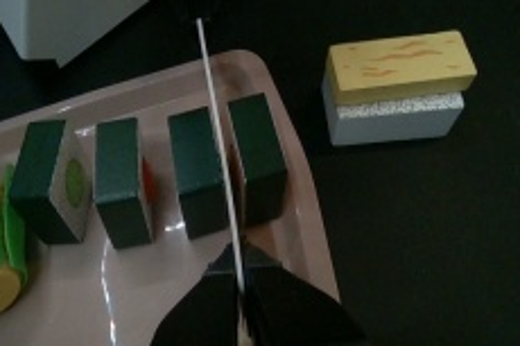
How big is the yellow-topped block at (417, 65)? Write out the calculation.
Actual size ≈ 7.6 cm
Edges: (329, 76), (470, 59)
Apparent size = √((470 - 329)² + (76 - 59)²) = 142 px
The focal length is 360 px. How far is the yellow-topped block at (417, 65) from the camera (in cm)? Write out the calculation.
Distance = focal length · actual size / apparent size = 360 · 7.6 / 142 = 19.3 cm
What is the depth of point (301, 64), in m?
0.240
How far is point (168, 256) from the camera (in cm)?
19.2
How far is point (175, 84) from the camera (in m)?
0.228
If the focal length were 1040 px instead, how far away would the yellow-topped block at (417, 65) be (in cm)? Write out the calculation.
Distance = focal length · actual size / apparent size = 1040 · 7.6 / 142 = 55.7 cm
